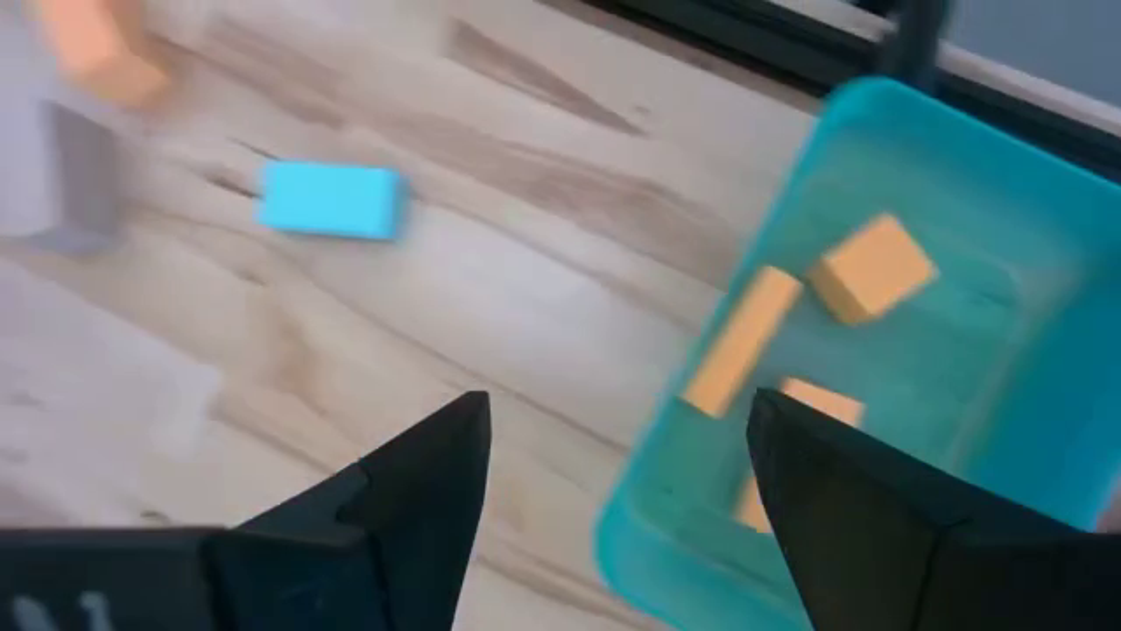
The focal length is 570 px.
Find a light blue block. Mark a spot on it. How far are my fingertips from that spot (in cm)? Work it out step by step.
Where the fingertips would meet: pixel (622, 416), depth ≈ 10.9 cm
Light blue block: pixel (330, 198), depth ≈ 25.2 cm
Forward = object depth - fingertip depth = 25.2 - 10.9 = 14.3 cm
Right of the fingertips ≈ -11.6 cm
Down from the fingertips ≈ -7.2 cm
Distance = sqrt(forward^2 + right^2 + down^2) = sqrt(14.3^2 + (-11.6)^2 + (-7.2)^2) = 19.8 cm
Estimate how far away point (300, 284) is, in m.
0.27
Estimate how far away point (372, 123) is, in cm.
26.9
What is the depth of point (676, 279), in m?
0.25
